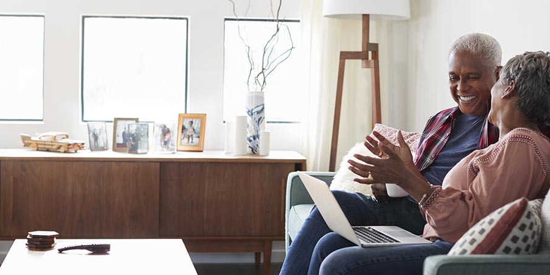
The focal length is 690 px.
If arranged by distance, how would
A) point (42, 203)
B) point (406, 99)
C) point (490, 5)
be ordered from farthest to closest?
point (406, 99) > point (42, 203) > point (490, 5)

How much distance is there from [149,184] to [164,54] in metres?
0.91

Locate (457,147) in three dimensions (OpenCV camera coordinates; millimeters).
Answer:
(653, 37, 2452)

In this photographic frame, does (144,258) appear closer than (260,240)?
Yes

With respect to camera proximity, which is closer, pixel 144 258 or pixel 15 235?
pixel 144 258

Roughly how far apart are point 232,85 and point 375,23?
3.01ft

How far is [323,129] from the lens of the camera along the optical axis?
3.97 m

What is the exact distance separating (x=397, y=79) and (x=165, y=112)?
139 cm

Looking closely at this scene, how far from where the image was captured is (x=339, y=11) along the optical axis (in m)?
3.59

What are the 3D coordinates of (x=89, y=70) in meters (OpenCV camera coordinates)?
(-1.08, -0.39, 4.02)

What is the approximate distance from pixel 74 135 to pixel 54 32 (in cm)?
59

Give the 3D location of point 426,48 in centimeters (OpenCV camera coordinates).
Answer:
(82, -48, 375)

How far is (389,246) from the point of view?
78.6 inches

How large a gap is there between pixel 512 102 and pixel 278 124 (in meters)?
2.26

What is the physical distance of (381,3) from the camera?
3582 millimetres

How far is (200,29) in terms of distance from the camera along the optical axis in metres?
4.01

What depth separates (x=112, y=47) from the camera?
4.03 m

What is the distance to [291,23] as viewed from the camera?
4.10 meters

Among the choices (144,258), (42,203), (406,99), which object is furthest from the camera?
(406,99)

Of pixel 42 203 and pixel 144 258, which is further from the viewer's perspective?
pixel 42 203

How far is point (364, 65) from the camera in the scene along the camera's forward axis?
372 centimetres

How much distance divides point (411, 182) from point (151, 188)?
74.8 inches

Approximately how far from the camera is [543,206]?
5.40 feet
